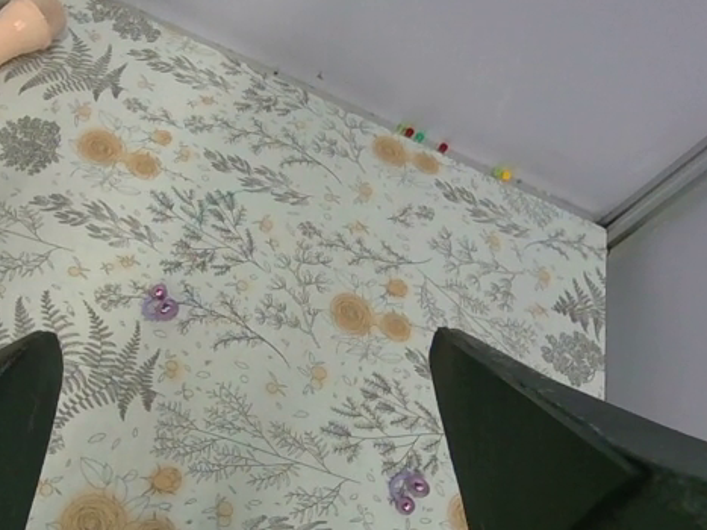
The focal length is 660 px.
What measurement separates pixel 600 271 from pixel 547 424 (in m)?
0.654

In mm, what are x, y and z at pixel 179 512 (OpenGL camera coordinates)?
(-117, -166, -425)

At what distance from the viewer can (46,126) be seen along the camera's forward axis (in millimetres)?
535

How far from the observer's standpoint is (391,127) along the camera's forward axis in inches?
28.15

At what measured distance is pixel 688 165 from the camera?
690 millimetres

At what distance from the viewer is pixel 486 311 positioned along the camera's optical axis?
625mm

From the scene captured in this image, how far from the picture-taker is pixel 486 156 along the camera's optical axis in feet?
2.419

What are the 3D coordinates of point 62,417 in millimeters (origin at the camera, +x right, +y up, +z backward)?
(-199, -105, -423)

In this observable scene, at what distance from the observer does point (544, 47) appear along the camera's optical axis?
62.9 cm

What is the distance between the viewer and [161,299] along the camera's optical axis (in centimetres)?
49.7

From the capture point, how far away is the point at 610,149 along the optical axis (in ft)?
2.306

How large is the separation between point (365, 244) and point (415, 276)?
5.4cm

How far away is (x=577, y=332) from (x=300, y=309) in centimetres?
27.7

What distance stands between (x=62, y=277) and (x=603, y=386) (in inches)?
19.00

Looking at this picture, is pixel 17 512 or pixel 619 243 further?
pixel 619 243

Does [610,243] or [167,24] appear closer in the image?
[167,24]

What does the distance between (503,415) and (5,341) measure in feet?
1.374

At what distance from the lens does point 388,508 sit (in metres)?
0.488

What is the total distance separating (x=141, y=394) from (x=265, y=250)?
169mm

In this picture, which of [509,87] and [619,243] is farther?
[619,243]

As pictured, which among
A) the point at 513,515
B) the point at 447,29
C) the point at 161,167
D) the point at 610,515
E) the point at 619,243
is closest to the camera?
the point at 610,515

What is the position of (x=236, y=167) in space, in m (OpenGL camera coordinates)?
(-0.109, 0.090, -0.595)

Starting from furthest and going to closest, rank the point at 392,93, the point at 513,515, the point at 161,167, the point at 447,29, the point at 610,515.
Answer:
the point at 392,93
the point at 447,29
the point at 161,167
the point at 513,515
the point at 610,515
